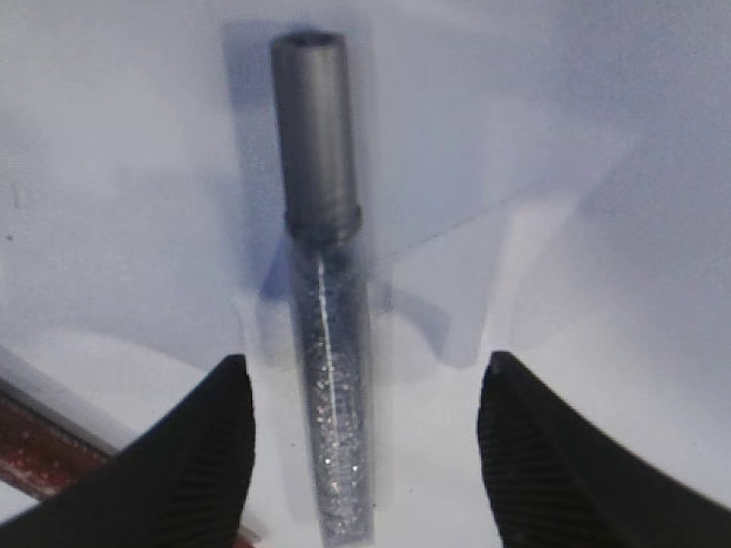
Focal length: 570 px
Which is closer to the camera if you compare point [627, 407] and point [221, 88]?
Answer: Point [221, 88].
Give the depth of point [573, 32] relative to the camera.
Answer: 9.4 cm.
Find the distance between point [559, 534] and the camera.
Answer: 8.0 cm.
